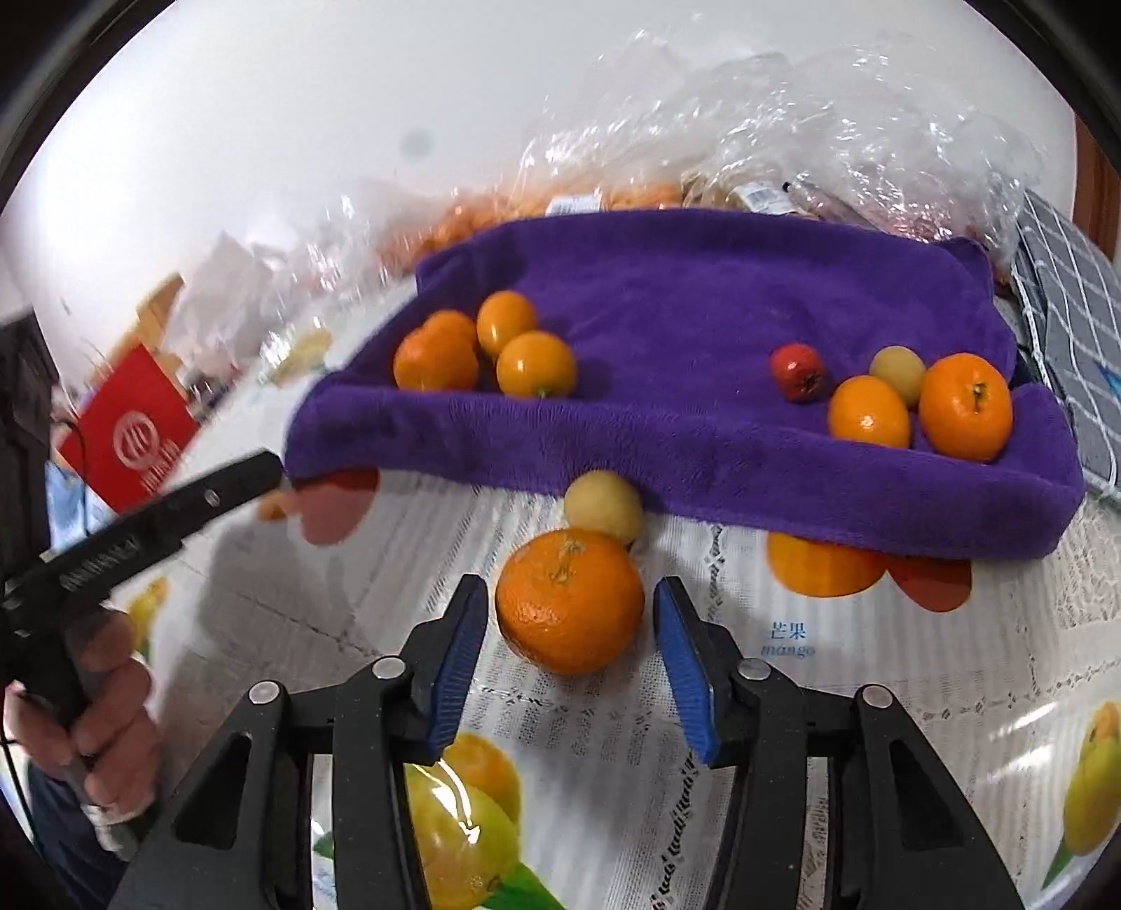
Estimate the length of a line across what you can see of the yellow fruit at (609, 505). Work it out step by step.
Physical size ≈ 2.6 cm
Edges: (567, 491), (644, 518)
Size in the image = √((644 − 567)² + (518 − 491)²) = 82 px
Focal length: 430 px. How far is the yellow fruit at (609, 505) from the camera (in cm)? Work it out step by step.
Depth = focal length × physical size / size in the image = 430 × 2.6 / 82 = 13.6 cm
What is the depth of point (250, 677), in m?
0.132
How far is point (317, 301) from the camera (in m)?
0.313
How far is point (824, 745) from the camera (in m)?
0.060
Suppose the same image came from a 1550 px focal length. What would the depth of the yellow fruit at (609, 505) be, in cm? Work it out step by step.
Depth = focal length × physical size / size in the image = 1550 × 2.6 / 82 = 49.1 cm
